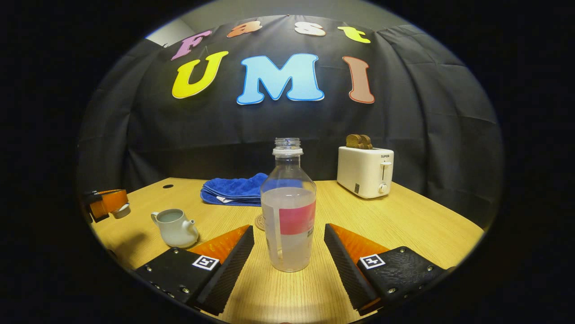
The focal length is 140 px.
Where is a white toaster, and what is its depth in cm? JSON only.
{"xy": [364, 164], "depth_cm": 36.2}
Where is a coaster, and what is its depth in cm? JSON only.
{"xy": [258, 222], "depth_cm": 27.4}
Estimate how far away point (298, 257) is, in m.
0.133
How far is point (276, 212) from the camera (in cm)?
11.9
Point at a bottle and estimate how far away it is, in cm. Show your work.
Location: (288, 187)
Endpoints: (261, 204), (315, 204)
Size in pixels = 315 - 261 = 54 px
True size ~ 4.9 cm
Distance = focal length * true size / size in pixels = 140 * 4.9 / 54 = 12.7 cm
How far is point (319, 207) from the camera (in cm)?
34.6
